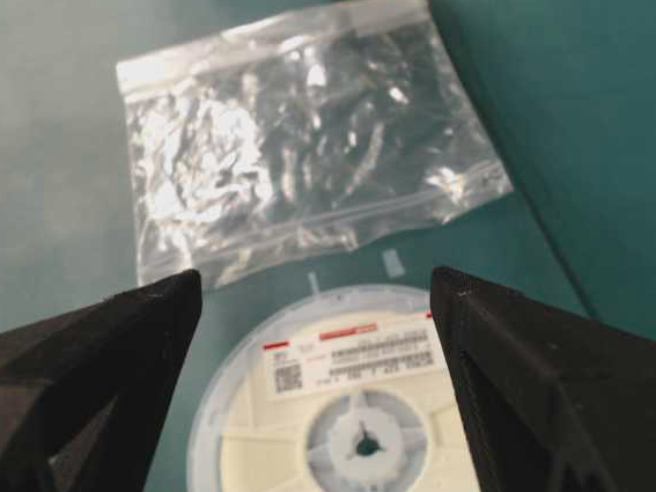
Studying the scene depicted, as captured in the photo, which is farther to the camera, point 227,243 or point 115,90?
point 115,90

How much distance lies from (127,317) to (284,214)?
0.332 metres

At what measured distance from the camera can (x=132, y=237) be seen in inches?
18.18

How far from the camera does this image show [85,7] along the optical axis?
59.8 centimetres

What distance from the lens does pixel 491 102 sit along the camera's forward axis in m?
0.473

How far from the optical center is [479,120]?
0.464m

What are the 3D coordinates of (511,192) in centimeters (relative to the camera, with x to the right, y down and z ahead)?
(10.5, -3.0, 43.3)

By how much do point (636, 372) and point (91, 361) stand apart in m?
0.072

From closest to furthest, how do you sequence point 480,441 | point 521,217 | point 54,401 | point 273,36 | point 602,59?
point 54,401, point 480,441, point 521,217, point 602,59, point 273,36

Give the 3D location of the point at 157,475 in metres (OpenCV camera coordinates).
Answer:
(-0.085, 0.115, 0.374)

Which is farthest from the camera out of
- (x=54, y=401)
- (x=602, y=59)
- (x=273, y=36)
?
(x=273, y=36)

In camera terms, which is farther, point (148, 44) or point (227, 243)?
point (148, 44)

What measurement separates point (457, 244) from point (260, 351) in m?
0.124

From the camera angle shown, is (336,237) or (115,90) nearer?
(336,237)

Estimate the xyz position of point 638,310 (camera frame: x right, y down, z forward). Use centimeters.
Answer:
(15.6, 3.3, 38.1)

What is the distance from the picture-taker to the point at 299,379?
38.4 cm

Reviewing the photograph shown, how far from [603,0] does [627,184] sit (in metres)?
0.153

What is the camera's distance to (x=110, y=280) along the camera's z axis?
447 mm

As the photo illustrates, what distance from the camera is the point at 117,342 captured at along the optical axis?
11.4cm

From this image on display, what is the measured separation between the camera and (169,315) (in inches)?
5.38

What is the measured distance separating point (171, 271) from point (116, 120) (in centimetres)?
14.0

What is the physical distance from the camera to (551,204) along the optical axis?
424 mm

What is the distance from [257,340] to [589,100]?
248 mm
